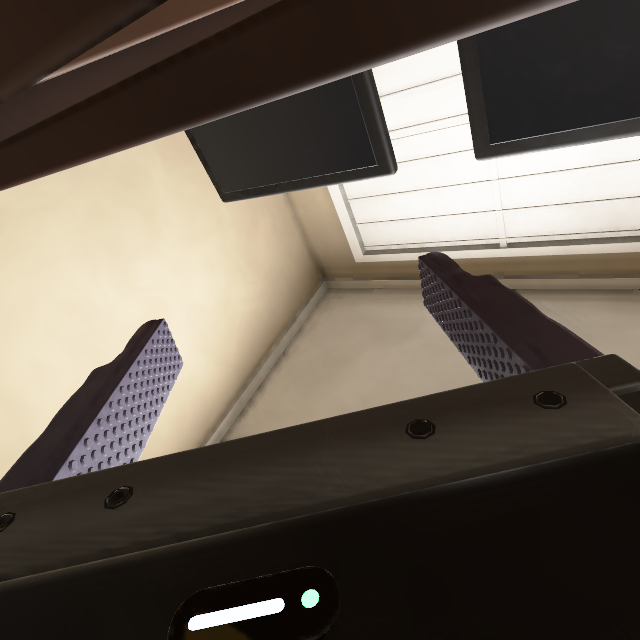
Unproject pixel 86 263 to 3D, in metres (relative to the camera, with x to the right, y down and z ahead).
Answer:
(-1.053, -0.255, 1.915)

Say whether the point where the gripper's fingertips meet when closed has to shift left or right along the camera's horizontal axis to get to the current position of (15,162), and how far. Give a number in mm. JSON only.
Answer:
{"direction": "left", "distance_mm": 76}

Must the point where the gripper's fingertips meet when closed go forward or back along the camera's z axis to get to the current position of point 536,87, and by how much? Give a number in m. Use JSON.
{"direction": "forward", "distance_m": 0.445}

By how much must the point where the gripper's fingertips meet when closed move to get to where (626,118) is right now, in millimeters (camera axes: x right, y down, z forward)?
(448, -284, 421)

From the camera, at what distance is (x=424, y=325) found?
269.1cm

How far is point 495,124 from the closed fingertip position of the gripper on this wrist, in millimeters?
663

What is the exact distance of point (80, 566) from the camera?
5.9cm

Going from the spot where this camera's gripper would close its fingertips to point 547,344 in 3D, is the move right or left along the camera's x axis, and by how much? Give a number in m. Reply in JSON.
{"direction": "right", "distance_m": 0.063}

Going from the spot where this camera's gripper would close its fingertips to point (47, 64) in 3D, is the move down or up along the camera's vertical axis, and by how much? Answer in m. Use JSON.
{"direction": "up", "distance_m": 0.051}

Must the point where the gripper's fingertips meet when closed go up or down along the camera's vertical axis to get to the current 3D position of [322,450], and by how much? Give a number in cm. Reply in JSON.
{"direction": "down", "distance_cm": 2.5}

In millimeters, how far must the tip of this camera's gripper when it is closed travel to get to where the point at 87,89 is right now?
148

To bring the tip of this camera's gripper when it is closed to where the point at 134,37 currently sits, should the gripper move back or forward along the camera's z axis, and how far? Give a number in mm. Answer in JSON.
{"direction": "forward", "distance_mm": 20}

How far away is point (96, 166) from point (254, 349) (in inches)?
54.89

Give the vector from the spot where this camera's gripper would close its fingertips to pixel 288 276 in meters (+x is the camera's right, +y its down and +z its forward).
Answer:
(-0.219, -0.312, 2.900)

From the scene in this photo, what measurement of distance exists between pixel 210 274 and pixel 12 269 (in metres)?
0.999

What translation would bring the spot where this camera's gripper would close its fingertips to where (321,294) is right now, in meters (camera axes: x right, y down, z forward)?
(0.022, -0.199, 3.183)

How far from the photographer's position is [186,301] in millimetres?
2367

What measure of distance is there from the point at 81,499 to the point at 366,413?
0.050 metres

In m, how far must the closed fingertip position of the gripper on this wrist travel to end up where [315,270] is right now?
3.193

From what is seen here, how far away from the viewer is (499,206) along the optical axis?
2307 mm
